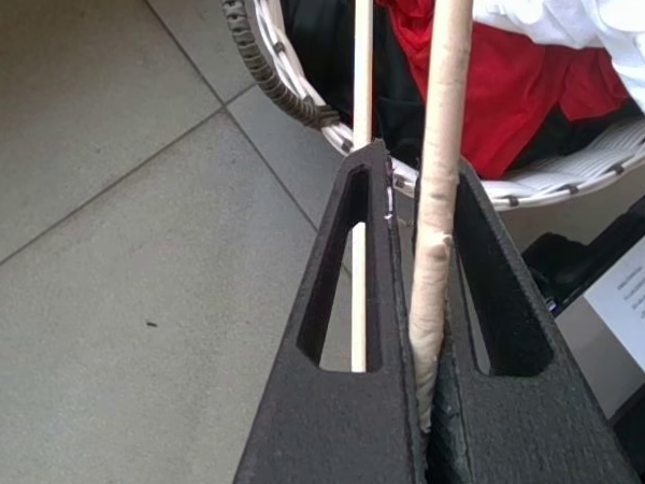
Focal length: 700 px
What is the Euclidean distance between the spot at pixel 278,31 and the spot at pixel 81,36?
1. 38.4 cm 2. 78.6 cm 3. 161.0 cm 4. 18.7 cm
1
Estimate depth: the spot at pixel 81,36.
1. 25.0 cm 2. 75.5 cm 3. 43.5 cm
2
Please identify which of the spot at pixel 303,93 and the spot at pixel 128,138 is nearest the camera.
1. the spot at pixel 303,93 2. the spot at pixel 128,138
1
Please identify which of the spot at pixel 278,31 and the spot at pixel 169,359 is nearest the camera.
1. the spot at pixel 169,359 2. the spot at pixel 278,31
2
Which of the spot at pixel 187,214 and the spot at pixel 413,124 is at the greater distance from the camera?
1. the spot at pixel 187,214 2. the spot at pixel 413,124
1
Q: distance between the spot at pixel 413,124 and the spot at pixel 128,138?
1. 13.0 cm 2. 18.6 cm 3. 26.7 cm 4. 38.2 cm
4
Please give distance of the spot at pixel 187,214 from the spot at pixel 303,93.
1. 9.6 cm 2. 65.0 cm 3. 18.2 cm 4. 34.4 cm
4
